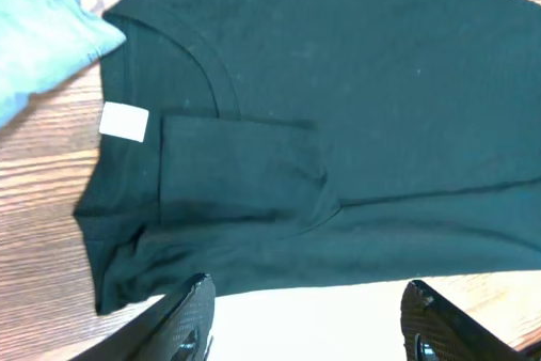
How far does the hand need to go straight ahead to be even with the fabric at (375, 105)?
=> about 12 inches
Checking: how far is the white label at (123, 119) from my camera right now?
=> about 12 inches
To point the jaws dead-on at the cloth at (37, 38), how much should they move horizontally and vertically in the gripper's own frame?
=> 7 inches left, 2 inches up
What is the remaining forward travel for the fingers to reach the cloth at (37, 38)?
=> about 7 inches
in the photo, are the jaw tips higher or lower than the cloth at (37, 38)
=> lower
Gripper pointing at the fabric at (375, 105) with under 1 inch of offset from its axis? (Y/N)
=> N
